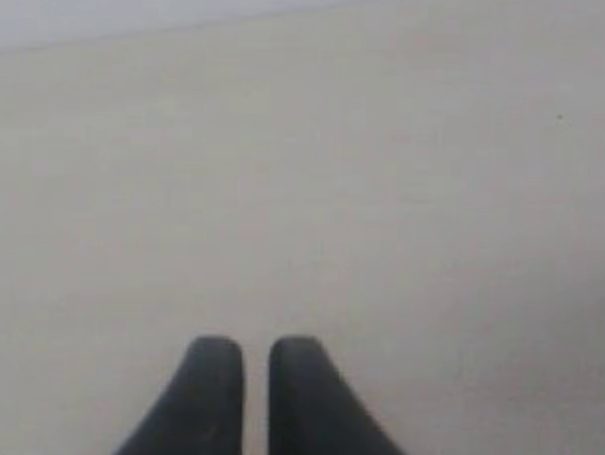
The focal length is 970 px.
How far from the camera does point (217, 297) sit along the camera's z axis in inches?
16.83

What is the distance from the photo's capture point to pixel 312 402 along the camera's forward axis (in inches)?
3.78

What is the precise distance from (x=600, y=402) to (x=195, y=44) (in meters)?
0.39

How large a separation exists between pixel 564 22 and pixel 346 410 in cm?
54.9

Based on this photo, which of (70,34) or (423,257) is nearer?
(423,257)

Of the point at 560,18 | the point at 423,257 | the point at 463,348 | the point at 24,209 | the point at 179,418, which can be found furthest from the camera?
the point at 560,18

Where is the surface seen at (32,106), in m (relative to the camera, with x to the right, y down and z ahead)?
(-0.167, -0.075, 0.597)

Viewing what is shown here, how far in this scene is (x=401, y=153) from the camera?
50.2 centimetres

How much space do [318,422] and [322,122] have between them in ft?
1.49

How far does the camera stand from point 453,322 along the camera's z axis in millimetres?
395

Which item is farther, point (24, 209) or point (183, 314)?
point (24, 209)

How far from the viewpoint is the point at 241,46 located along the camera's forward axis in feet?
2.07

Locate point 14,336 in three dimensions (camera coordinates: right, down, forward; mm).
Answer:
(-125, 47, 422)

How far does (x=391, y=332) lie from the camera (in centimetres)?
39.5

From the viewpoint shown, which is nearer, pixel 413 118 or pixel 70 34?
pixel 413 118

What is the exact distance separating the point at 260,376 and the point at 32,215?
415 mm

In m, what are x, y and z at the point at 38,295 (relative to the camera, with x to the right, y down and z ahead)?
(-0.121, 0.031, 0.444)

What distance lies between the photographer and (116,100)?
591 millimetres

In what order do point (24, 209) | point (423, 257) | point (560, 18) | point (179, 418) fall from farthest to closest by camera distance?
point (560, 18)
point (24, 209)
point (423, 257)
point (179, 418)

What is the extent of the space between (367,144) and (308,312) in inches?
5.29

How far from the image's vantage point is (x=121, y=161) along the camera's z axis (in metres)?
0.53

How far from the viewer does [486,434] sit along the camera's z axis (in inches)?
13.69

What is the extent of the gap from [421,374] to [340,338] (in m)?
0.04
